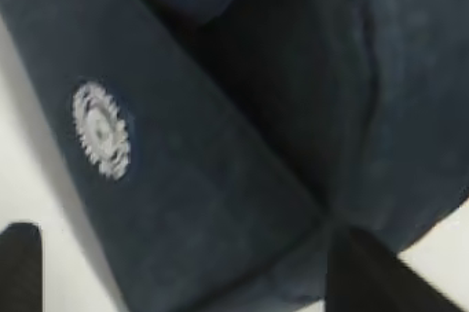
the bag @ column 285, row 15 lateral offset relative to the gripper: Right by 22 mm
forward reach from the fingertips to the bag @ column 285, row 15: 49 mm
